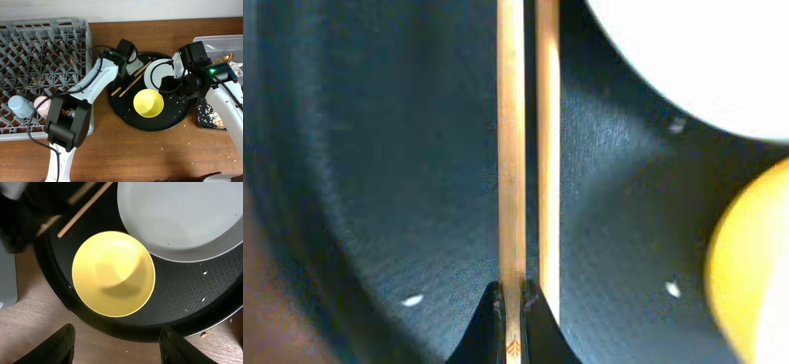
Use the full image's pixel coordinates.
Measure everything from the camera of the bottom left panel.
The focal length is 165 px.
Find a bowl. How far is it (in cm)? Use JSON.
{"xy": [113, 273], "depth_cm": 27.4}
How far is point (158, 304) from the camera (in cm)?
26.2
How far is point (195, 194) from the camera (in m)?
0.221
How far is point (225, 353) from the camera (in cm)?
24.6
